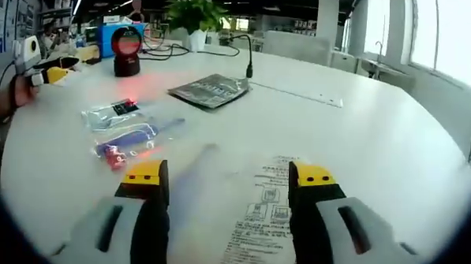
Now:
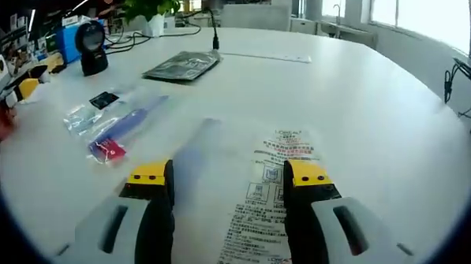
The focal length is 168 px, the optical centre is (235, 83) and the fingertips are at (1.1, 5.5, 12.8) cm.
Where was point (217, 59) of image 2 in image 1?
[246, 89]
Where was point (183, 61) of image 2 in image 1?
[211, 86]
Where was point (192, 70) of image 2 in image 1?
[218, 97]
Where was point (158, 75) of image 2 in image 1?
[183, 95]
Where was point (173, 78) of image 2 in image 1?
[195, 102]
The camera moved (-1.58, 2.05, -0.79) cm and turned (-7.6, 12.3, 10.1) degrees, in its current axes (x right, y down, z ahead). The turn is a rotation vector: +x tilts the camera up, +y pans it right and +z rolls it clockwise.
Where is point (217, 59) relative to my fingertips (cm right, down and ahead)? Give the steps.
Match in image 1: (246, 89)
Lens distortion: small
Corrected for the turn = (246, 89) rotated by (7.6, -12.3, -10.1) degrees = (209, 68)
Disparity in y = 68 − 59 = 9 px, too small to triangulate
Depth by eye ≈ 35.6 cm
Right of the camera = (x − centre x) × depth / focal length = (217 − 235) × 35.6 / 168 = -3.8 cm
Down from the camera = (y − centre y) × depth / focal length = (59 − 83) × 35.6 / 168 = -5.1 cm
Offset = (right, down, depth) − fingertips = (-3.8, -5.1, 35.6) − (1.1, 5.5, 12.8) = (-4.9, -10.6, 22.8) cm
Between the fingers? no
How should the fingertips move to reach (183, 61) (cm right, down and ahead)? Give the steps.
Match in image 1: (211, 86)
Lens distortion: too large to triangulate
Depth by eye ≈ 33.5 cm
Right of the camera ≈ -10.8 cm
Down from the camera ≈ -4.5 cm
Offset = (right, down, depth) − fingertips = (-10.8, -4.5, 33.5) − (1.1, 5.5, 12.8) = (-11.9, -10.0, 20.7) cm
Between the fingers? no
